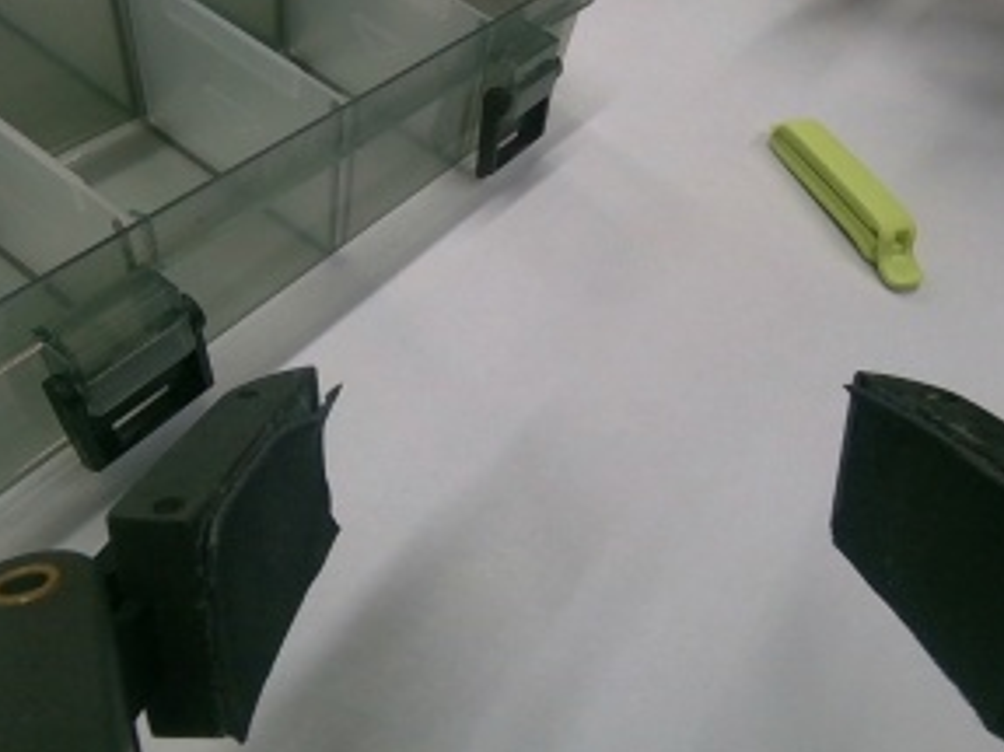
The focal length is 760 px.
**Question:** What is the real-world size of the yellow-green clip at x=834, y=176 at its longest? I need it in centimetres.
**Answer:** 6.2 centimetres

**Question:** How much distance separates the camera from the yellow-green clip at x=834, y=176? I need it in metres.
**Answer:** 0.222 metres

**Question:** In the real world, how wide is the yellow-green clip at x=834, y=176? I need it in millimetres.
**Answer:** 16 millimetres

